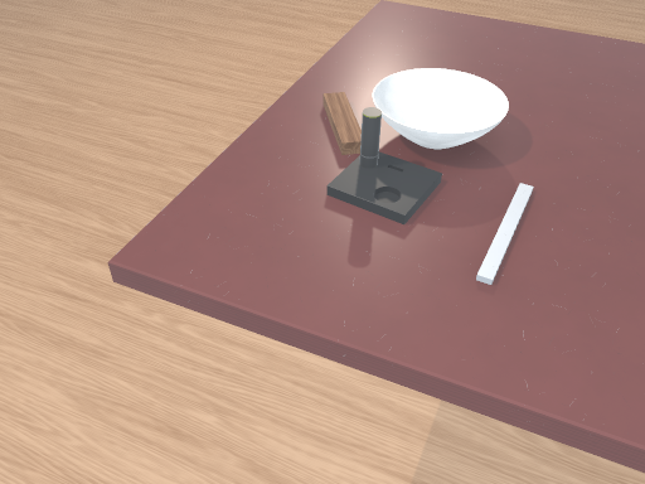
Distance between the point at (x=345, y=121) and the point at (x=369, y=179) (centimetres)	12 centimetres
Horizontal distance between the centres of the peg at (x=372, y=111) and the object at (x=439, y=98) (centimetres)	12 centimetres
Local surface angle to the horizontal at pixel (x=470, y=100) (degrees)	46 deg
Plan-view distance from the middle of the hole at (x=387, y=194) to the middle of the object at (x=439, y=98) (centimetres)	15 centimetres
